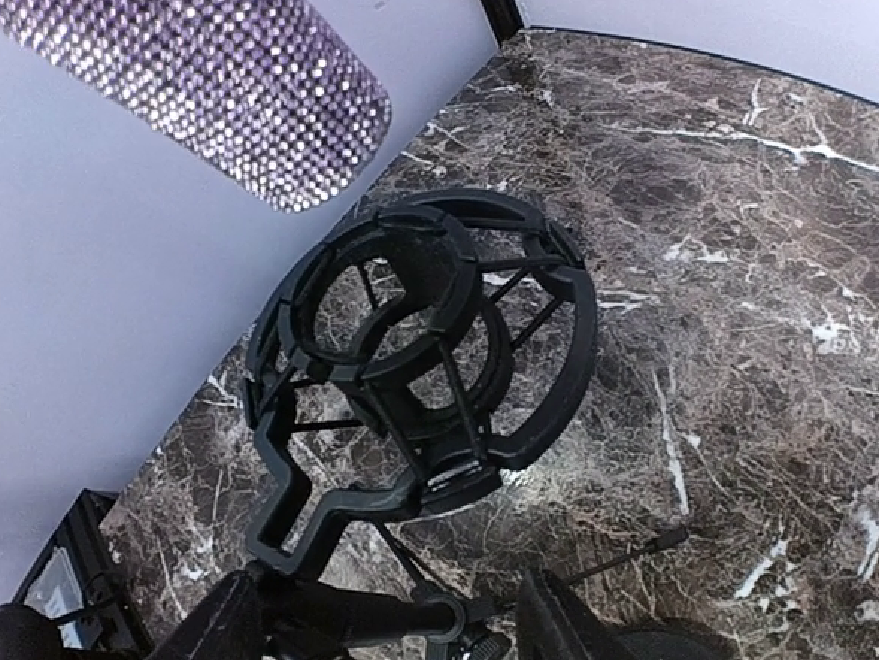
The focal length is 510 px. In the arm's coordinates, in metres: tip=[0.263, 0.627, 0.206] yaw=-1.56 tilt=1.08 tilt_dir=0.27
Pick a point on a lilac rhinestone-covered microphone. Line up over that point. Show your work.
Lilac rhinestone-covered microphone: pixel (233, 69)
Going straight down, the gripper lands at: (542, 611)
Error right in the picture ≈ 0.007 m (measured parallel to the ground, though from here the point appears left of the landing spot)
Error up in the picture ≈ 0.069 m
Picture right, in the arm's axes = (cos(yaw), sin(yaw)) = (cos(-1.56), sin(-1.56)) = (0.011, -1.000)
Picture up, in the arm's axes = (-sin(yaw), cos(yaw)) = (1.000, 0.011)
Move = error right × picture right + error up × picture up = 0.007 × (0.011, -1.000) + 0.069 × (1.000, 0.011) = (0.069, -0.006) m
New position = tip + move = (0.263, 0.627) + (0.069, -0.006) = (0.332, 0.621) m
Length of the move = √(0.069² + (-0.006)²) = 0.069 m
Already lined up (within 0.02 m)? 0.069 ≥ 0.02, so no
